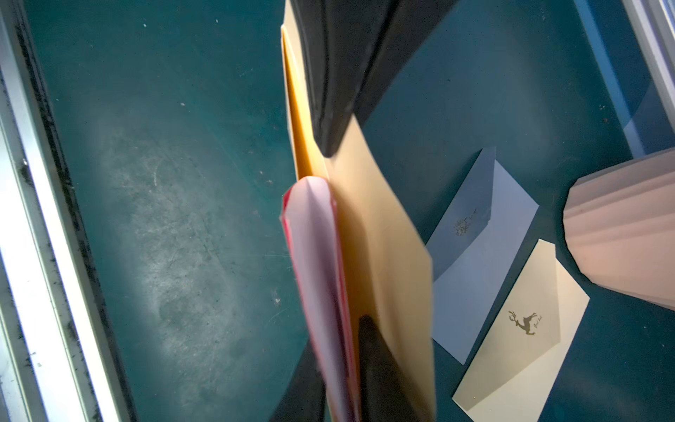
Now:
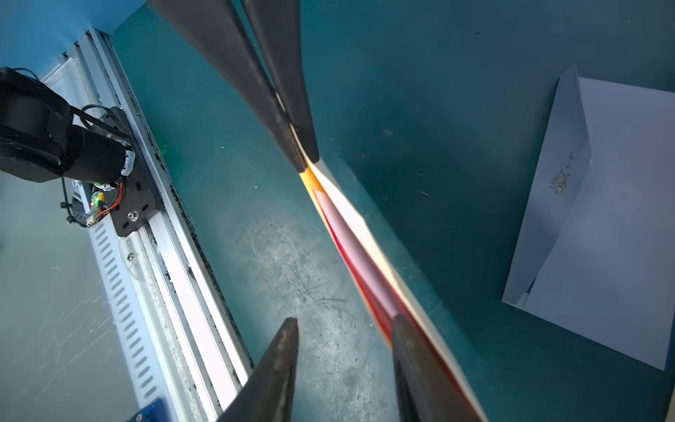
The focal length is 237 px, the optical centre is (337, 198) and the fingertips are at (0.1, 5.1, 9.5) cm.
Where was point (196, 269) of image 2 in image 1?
[40, 173]
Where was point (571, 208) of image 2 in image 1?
[465, 249]
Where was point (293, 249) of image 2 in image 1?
[211, 198]
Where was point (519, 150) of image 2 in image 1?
[440, 189]
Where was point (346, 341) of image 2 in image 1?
[244, 312]
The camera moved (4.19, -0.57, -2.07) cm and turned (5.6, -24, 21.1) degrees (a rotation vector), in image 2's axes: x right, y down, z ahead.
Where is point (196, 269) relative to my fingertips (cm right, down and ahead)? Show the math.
Match in image 1: (40, 173)
Lens distortion: small
With the camera's turn undone = (40, 173) rotated by (-5.6, 24, -21.1) degrees = (222, 262)
Disparity in x = 222 - 196 = 26 px
Pixels from centre = 222 - 337 = -115 px
Depth = (focal length * move right - pixels from centre * move ahead) / disparity = (237 * 4.19 - (-115) * (-2.07)) / 26 = (993.03 - 238.05) / 26 = 754.98 / 26 = 29.0 cm
Right of the camera: about -17.3 cm
Down from the camera: about 8.2 cm
Offset = (right, down, depth) - fingertips = (-17.3, 8.2, 29.0) - (0.1, 5.1, 9.5) = (-17.4, 3.1, 19.5) cm
Is that point where the fingertips would close? no
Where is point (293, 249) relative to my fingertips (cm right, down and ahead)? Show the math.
Match in image 1: (211, 198)
Lens distortion: small
With the camera's turn undone = (211, 198) rotated by (-5.6, 24, -21.1) degrees = (329, 244)
Disparity in x = 329 - 293 = 36 px
Pixels from centre = 329 - 337 = -8 px
Depth = (focal length * move right - pixels from centre * move ahead) / disparity = (237 * 4.19 - (-8) * (-2.07)) / 36 = (993.03 - 16.56) / 36 = 976.47 / 36 = 27.1 cm
Right of the camera: about -5.1 cm
Down from the camera: about 5.4 cm
Offset = (right, down, depth) - fingertips = (-5.1, 5.4, 27.1) - (0.1, 5.1, 9.5) = (-5.2, 0.3, 17.6) cm
Is that point where the fingertips would close? no
